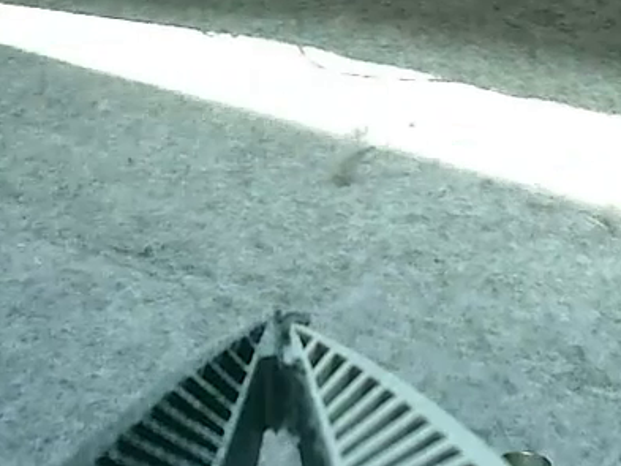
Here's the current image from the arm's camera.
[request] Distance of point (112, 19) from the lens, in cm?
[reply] 39.4 cm
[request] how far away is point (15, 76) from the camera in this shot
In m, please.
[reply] 0.361 m
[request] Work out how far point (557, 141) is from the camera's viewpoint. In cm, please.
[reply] 34.4 cm
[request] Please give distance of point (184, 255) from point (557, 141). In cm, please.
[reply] 18.7 cm
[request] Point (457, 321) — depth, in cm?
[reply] 27.9 cm
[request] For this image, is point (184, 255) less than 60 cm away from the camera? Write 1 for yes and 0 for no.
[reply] 1
